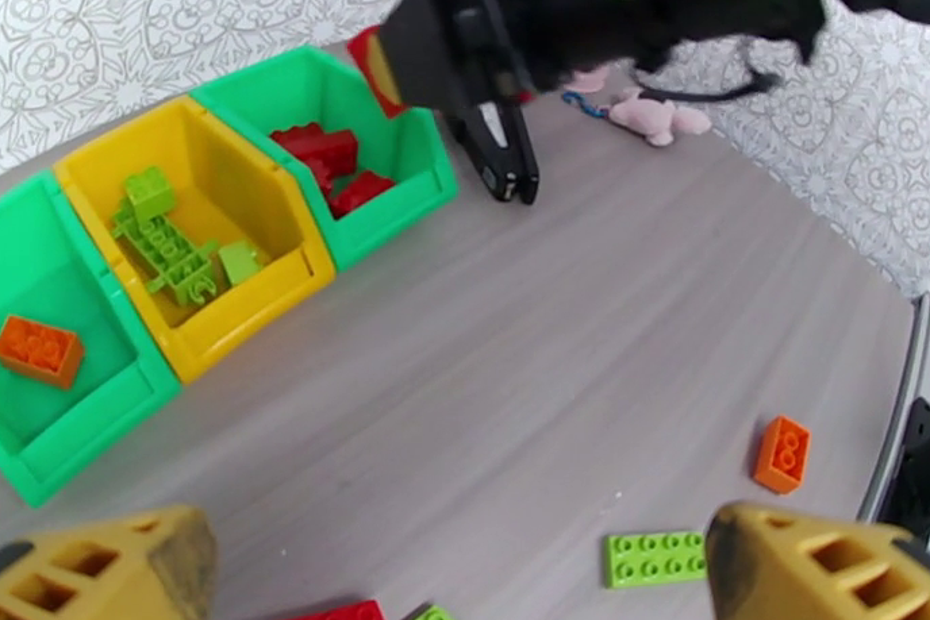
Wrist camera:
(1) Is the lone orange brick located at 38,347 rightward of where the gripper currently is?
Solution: Nope
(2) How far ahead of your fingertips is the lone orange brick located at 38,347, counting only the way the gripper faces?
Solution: 0.169 metres
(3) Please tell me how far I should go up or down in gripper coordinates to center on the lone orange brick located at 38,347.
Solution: 0.085 metres down
